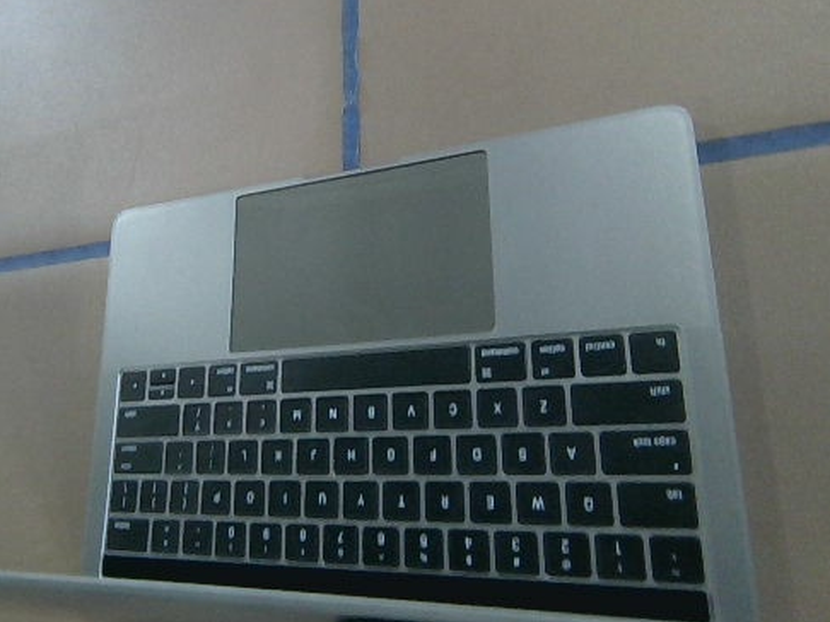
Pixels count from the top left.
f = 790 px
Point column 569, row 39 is 0.0cm above the tabletop.
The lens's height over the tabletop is 33.8cm.
